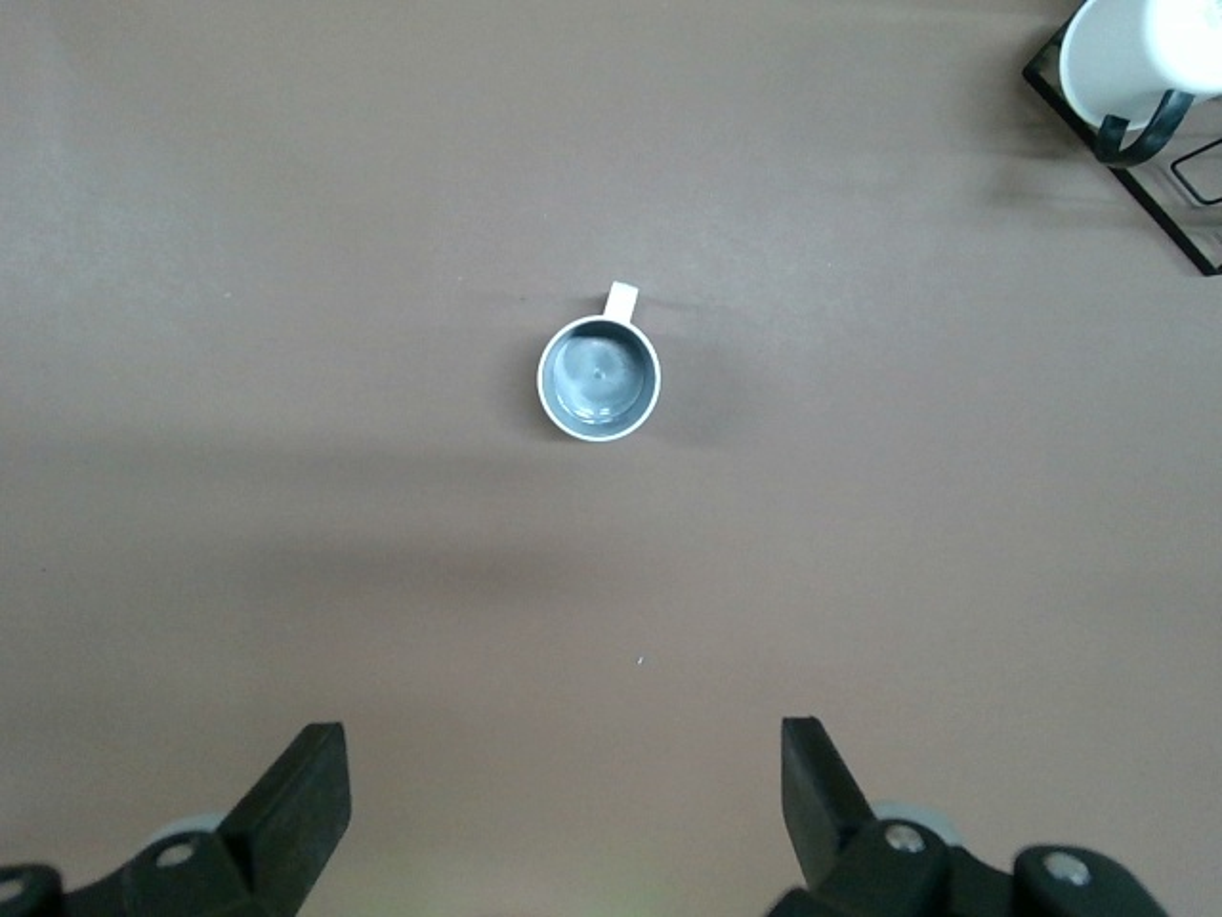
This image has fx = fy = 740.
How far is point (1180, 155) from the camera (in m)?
0.568
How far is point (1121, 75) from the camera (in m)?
0.463
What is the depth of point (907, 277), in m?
0.583
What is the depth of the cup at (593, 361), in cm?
52.1
